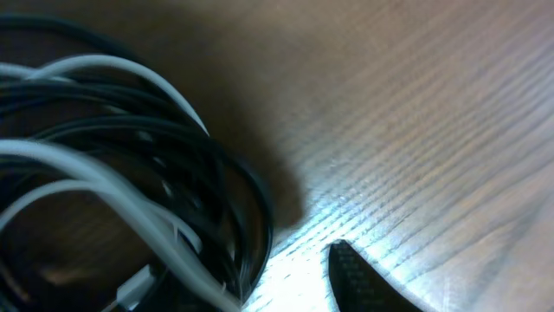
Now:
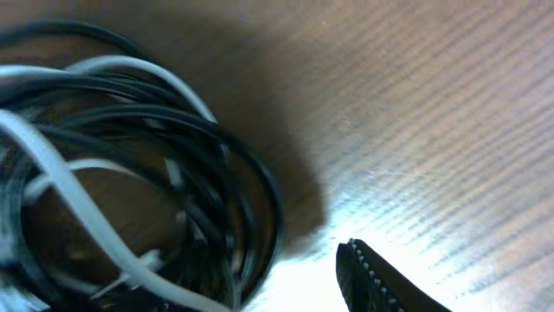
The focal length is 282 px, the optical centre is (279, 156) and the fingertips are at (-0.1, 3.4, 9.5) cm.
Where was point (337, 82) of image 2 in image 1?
[294, 70]
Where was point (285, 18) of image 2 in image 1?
[237, 2]
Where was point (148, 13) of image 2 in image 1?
out of view
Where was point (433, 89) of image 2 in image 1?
[389, 77]
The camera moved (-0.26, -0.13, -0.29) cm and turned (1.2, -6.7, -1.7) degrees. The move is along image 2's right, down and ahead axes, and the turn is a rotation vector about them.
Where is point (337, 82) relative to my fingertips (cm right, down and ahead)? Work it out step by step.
In image 1: (294, 70)
Lens distortion: small
Corrected for the turn = (294, 70) rotated by (-1.2, 6.7, 1.7) degrees = (330, 76)
Shift in x = 330 - 337 = -7 px, too small to triangulate
Depth by eye ~ 10.6 cm
Right of the camera = (x - centre x) * depth / focal length = (337 - 279) * 10.6 / 282 = 2.2 cm
Down from the camera = (y - centre y) * depth / focal length = (82 - 156) * 10.6 / 282 = -2.8 cm
From the fingertips = (right, down, depth) - fingertips = (2.2, -2.8, 10.6) - (-0.1, 3.4, 9.5) = (2.3, -6.2, 1.1) cm
Between the fingers? no
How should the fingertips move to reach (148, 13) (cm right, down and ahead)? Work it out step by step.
In image 1: out of view, so can't triangulate
Depth by eye ~ 9.8 cm
Right of the camera = (x - centre x) * depth / focal length = (148 - 279) * 9.8 / 282 = -4.6 cm
Down from the camera = (y - centre y) * depth / focal length = (13 - 156) * 9.8 / 282 = -5.0 cm
From the fingertips = (right, down, depth) - fingertips = (-4.6, -5.0, 9.8) - (-0.1, 3.4, 9.5) = (-4.5, -8.4, 0.3) cm
Between the fingers? no
